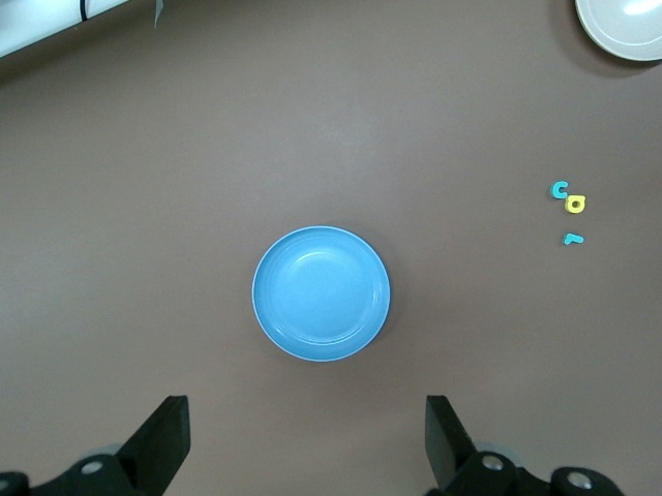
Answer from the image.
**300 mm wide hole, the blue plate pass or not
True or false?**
true

